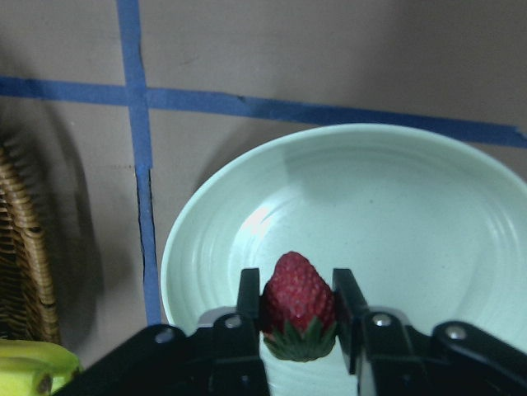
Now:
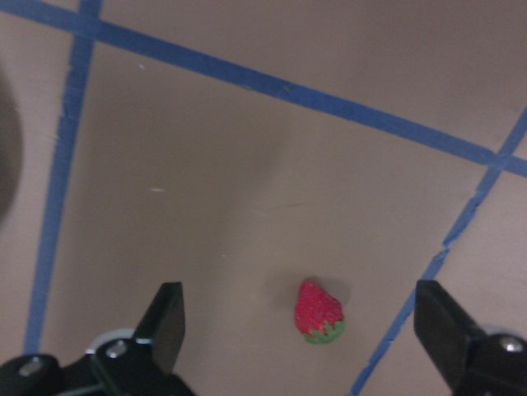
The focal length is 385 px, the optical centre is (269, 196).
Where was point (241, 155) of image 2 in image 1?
out of view
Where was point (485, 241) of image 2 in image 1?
out of view
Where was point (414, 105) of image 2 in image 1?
out of view
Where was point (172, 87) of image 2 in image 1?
out of view
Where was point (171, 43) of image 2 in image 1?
out of view
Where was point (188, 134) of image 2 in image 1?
out of view
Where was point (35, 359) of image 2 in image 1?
on the gripper
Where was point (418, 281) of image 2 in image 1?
on the gripper
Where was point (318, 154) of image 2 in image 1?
out of view
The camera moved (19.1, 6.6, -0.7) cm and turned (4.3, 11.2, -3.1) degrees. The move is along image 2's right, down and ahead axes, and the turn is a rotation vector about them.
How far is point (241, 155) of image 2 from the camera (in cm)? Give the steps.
In image 1: out of view, so can't triangulate
Depth ≈ 22.4 cm
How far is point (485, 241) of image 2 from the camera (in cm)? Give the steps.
In image 1: out of view, so can't triangulate
Depth ≈ 25.4 cm
